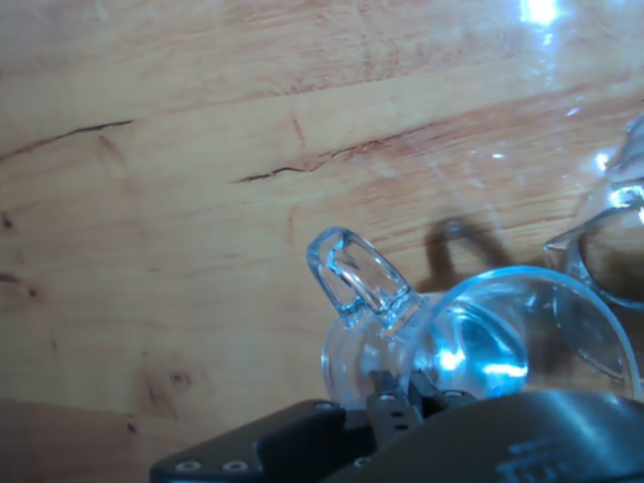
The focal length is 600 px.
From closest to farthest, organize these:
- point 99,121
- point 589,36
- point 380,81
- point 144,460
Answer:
point 589,36 → point 380,81 → point 99,121 → point 144,460

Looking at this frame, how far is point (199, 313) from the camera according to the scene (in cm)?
51.8

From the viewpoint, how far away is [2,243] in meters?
0.60

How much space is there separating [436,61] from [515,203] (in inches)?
4.04

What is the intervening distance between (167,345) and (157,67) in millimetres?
241

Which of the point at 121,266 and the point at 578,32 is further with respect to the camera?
the point at 121,266

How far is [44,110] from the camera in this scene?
1.750 feet

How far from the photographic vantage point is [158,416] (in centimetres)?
57.0

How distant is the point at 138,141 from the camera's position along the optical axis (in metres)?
0.50

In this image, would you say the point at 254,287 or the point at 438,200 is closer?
the point at 438,200

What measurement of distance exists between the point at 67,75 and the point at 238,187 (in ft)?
0.61

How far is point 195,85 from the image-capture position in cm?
46.4

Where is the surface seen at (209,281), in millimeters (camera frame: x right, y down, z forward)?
(-94, 33, 505)

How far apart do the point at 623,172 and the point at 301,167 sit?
0.21m

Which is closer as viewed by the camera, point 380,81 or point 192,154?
point 380,81

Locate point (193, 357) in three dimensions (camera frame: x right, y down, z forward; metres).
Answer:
(-0.114, 0.103, 0.534)

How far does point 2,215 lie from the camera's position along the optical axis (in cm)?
59.2

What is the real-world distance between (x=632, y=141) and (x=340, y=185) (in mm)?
183

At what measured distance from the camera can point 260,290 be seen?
486mm

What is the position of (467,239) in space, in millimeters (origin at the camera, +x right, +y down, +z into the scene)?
(96, -1, 406)

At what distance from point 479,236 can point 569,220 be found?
55 mm

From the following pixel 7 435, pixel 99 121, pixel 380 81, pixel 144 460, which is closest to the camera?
pixel 380 81

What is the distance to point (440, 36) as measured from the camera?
1.258 feet
